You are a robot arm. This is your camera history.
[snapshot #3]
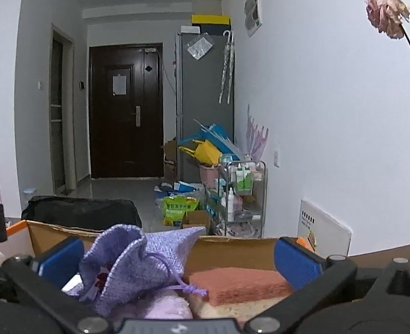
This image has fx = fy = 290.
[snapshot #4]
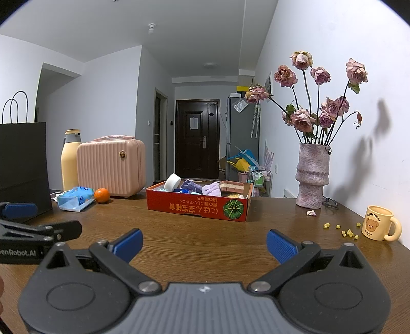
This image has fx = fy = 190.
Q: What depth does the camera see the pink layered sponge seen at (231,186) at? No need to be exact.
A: The camera is 60 cm from the pink layered sponge seen at (231,186).
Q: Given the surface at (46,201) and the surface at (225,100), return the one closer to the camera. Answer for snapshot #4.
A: Should be the surface at (46,201).
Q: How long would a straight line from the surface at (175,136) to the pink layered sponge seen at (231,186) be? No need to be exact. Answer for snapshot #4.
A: Approximately 462 cm.
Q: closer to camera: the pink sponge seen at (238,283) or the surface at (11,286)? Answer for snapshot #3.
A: The surface at (11,286) is in front.
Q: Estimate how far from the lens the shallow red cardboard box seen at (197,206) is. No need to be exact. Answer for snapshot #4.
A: About 56 cm.
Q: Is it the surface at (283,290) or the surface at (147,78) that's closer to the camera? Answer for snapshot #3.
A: the surface at (283,290)
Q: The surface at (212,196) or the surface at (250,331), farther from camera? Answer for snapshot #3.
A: The more distant is the surface at (212,196).
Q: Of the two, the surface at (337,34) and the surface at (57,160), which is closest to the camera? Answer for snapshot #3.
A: Should be the surface at (337,34).
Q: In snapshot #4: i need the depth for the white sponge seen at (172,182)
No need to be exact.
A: Roughly 62 cm from the viewpoint.
